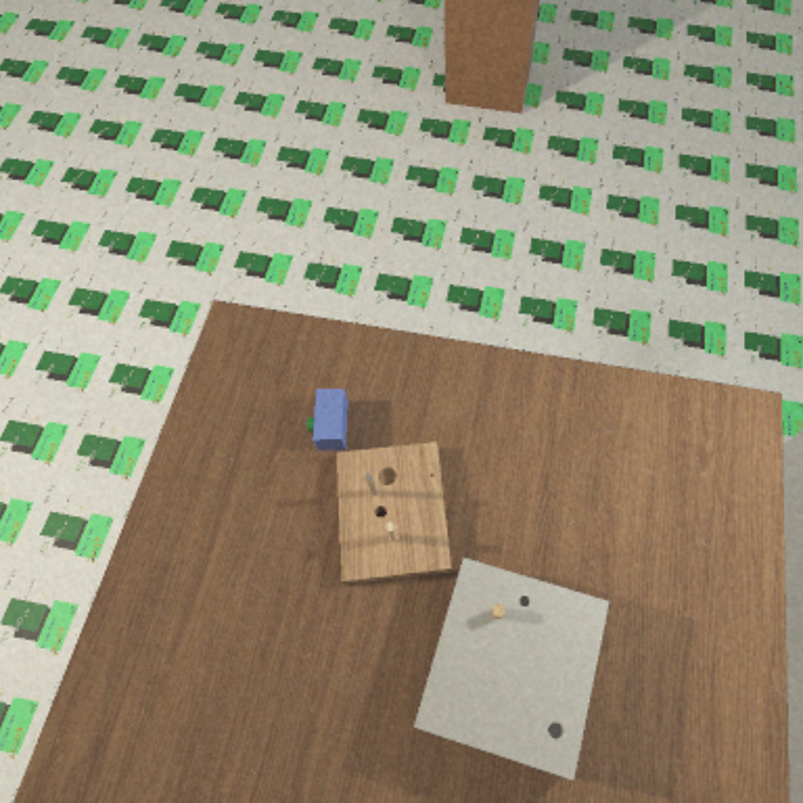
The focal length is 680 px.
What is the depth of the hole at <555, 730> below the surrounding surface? About 0.4 in.
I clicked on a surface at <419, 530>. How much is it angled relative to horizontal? About 0°.
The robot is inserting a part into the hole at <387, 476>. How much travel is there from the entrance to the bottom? About 0.4 in.
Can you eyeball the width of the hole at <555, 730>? About 0.6 in.
